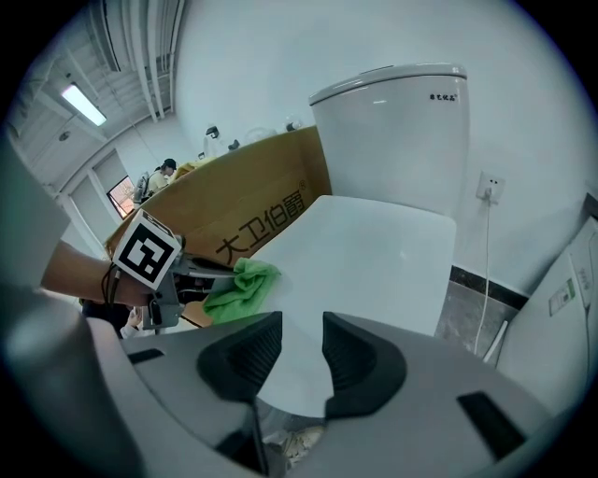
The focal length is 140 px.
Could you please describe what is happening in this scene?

A hand-held gripper with a square black-and-white marker is holding a green cloth against the closed lid of a white toilet. A large cardboard sheet or box with Chinese characters stands beside the toilet, and a white wall with a power outlet is behind it. In the background on the left, a person in a dark cap can be seen.

Which of these is closer to the viewer: point 283,264 or point 415,246?

point 415,246

Estimate, in the real 3D scene, the distance from point 347,280 to the lid at 374,251. Use centimetres. Number only.

7.3

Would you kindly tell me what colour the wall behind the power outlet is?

White.

Please report the distance between the lens and the lid at 374,251. Use centimetres. Number only.

23.4

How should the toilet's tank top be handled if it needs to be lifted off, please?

Lift it gently with both sides supported.

Judging by depth only, is the cloth at 242,288 nearer to the viewer than point 346,166? Write 1 for yes and 0 for no.

1

